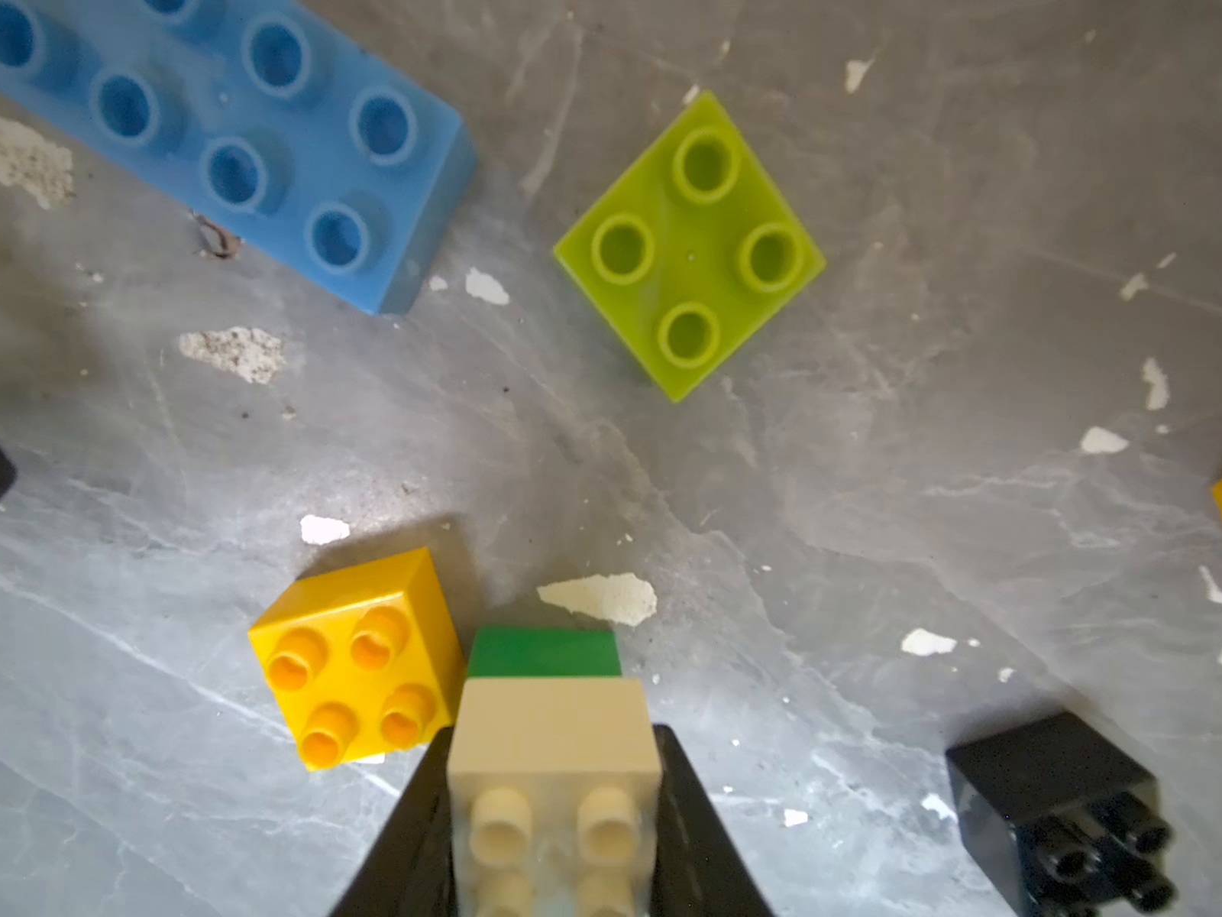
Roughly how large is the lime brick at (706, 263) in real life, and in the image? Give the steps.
Physical span ≈ 3.1 cm
Opposite edges: (625, 173), (762, 324)
Span in the image = sqrt((762 - 625)^2 + (324 - 173)^2) = 204 px
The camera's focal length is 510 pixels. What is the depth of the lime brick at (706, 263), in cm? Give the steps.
Depth = focal length * physical span / span in the image = 510 * 3.1 / 204 = 7.8 cm
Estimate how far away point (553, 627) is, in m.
0.119
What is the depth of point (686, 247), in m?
0.081
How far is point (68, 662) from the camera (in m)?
0.120
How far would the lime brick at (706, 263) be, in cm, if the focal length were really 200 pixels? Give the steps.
Depth = focal length * physical span / span in the image = 200 * 3.1 / 204 = 3.0 cm
